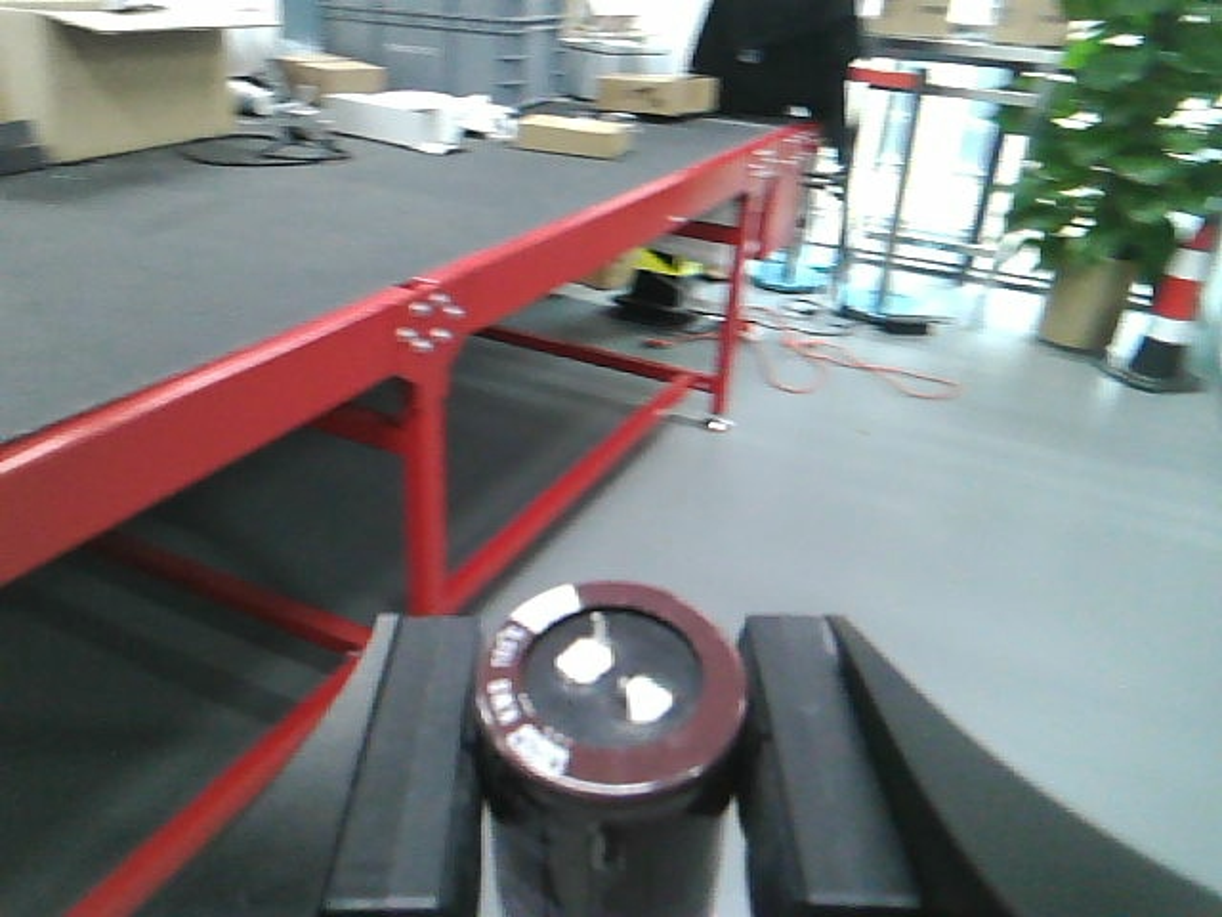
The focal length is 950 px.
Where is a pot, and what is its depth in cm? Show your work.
Location: (1083, 304)
Edge pixels: (1070, 351), (1099, 262)
Size in the image = sqrt((1099 - 1070)**2 + (351 - 262)**2) = 94 px
Physical size ~ 29.2 cm
Distance = focal length * physical size / size in the image = 950 * 29.2 / 94 = 295.1 cm
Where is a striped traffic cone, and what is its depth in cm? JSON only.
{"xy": [1169, 316], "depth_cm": 276.0}
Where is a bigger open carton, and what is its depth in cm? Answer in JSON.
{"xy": [115, 79], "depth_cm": 173.2}
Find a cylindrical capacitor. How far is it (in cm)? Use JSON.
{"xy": [608, 698], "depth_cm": 10.2}
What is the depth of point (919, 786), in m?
0.083
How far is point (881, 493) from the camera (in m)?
2.250
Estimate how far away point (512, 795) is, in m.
0.099
